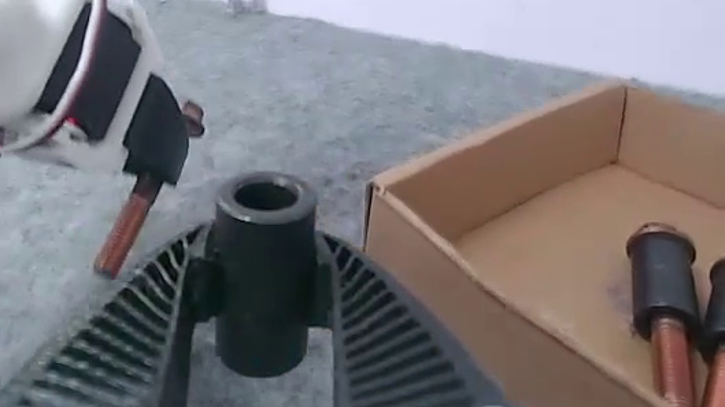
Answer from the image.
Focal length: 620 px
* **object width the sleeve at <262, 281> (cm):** 1.7
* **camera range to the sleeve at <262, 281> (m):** 0.108
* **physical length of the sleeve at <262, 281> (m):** 0.038
